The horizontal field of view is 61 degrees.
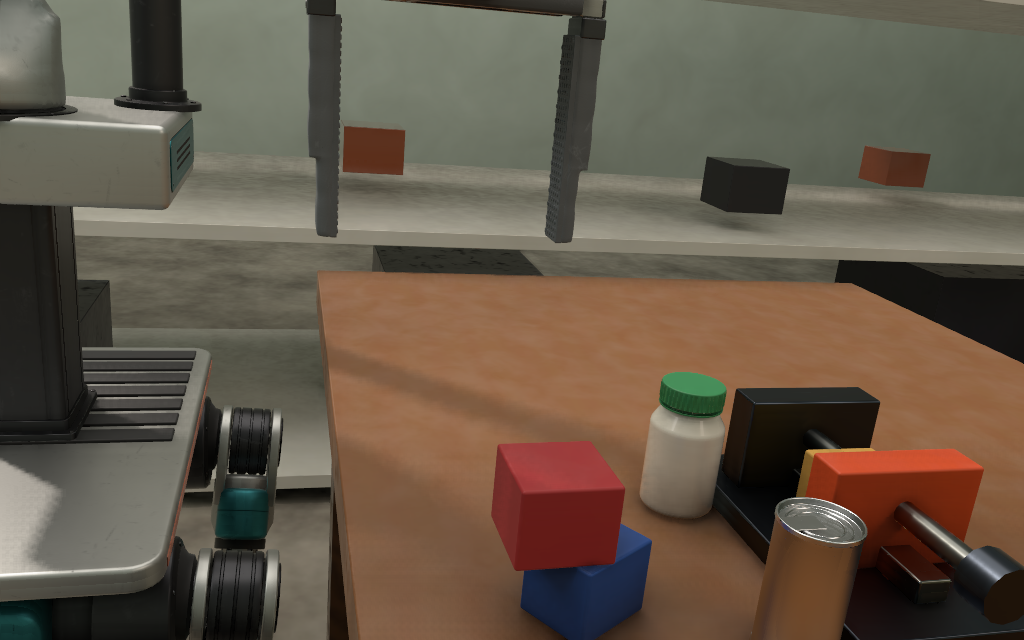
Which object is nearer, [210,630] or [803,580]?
[803,580]

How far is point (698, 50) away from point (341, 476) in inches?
191.93

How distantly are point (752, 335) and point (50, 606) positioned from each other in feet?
2.717

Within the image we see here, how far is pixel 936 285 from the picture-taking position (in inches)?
104.80

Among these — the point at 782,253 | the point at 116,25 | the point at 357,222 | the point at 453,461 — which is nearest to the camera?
the point at 453,461

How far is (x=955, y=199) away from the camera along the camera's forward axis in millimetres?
3334

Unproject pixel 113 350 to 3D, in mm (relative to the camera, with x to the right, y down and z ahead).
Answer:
(-544, 42, 1196)

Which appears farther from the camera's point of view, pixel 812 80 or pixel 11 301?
pixel 812 80

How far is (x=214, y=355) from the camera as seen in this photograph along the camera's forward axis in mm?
2763

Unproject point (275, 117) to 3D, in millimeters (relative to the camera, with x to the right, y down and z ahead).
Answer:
(-1256, -1075, 4657)

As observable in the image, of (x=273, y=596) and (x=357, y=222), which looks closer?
(x=273, y=596)

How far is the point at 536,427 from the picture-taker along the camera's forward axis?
79.1 cm

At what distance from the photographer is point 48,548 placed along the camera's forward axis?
2.493 feet

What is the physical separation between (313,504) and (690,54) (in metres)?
3.871

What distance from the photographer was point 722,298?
127.7 centimetres

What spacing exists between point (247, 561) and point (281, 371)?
1875mm

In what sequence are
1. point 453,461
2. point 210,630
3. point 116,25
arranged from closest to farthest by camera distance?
point 453,461
point 210,630
point 116,25

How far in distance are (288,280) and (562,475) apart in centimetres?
360.1

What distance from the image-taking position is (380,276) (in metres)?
1.226

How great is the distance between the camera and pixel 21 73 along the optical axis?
789 millimetres

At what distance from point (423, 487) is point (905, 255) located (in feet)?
6.484

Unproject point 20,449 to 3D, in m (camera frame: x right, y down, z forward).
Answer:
(-0.516, 0.136, 0.921)

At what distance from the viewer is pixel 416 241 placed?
1969 millimetres
